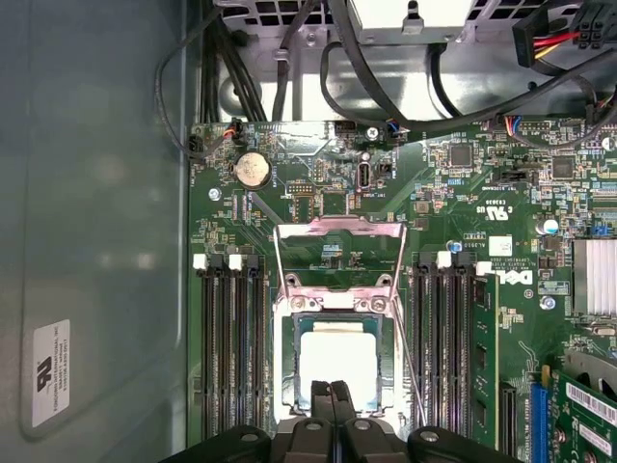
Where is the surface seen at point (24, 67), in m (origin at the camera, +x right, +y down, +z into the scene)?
(-0.083, -0.049, 0.110)

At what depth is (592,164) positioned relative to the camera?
218 mm

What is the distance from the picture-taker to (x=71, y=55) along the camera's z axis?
13.0 cm

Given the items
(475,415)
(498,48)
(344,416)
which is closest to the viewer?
(344,416)

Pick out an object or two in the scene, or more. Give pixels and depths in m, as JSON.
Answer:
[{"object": "cpu", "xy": [337, 362], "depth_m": 0.215}, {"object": "motherboard", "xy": [482, 193], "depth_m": 0.222}]

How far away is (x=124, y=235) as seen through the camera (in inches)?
6.55

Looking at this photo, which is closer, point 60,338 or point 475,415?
point 60,338

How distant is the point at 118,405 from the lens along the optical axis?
0.529ft

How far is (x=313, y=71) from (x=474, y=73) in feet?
0.332

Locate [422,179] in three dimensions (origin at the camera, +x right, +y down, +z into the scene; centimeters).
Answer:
(6.7, -3.3, 22.4)

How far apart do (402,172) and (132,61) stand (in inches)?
5.96

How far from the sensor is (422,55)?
23.8 cm

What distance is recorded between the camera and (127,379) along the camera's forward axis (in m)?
0.169

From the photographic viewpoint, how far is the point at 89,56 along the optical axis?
140mm

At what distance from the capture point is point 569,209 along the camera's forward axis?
0.716 ft

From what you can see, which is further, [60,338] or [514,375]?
[514,375]

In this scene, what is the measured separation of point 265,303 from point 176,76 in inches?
5.56

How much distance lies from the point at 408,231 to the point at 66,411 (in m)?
0.182
